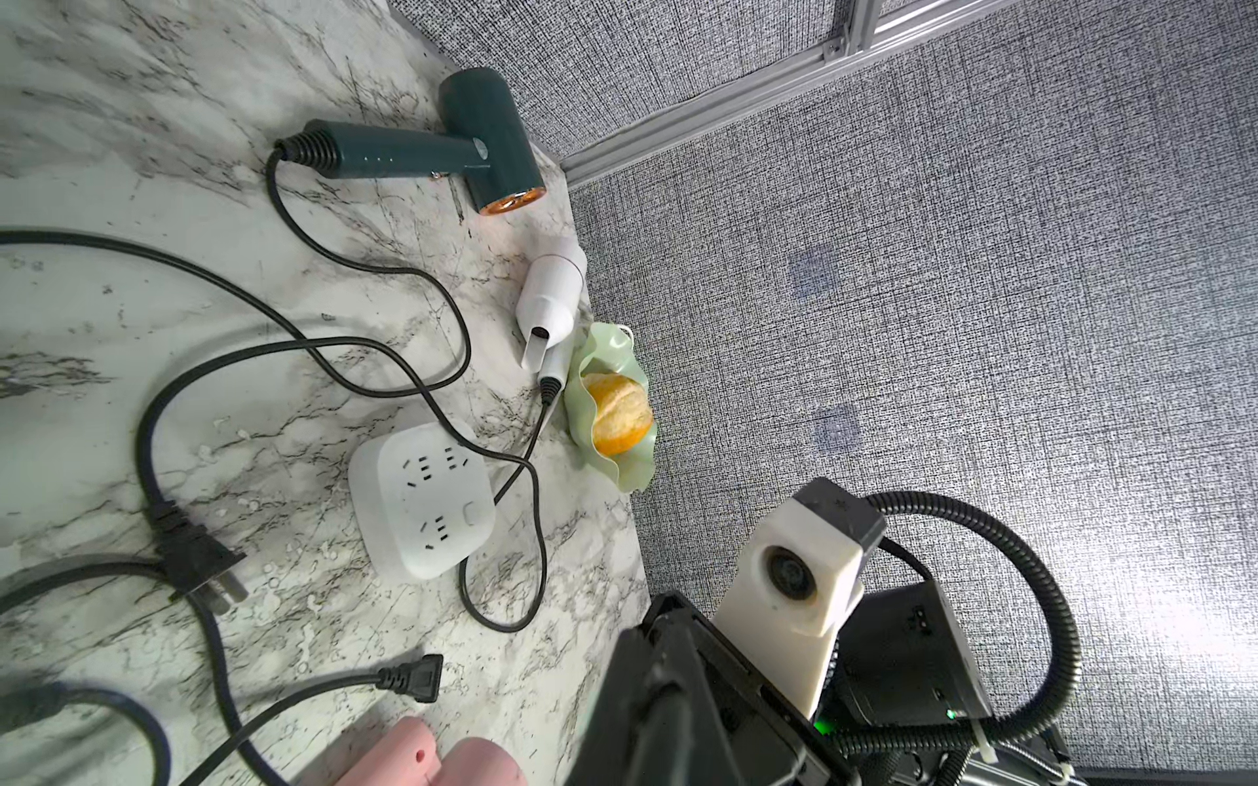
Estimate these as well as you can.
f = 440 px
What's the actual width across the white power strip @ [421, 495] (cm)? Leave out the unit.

9.6

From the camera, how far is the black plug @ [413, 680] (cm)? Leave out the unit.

28.1

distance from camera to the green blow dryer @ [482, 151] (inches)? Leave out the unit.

16.2

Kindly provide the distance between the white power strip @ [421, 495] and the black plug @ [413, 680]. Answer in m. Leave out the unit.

0.109

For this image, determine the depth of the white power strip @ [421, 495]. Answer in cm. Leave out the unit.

29.6

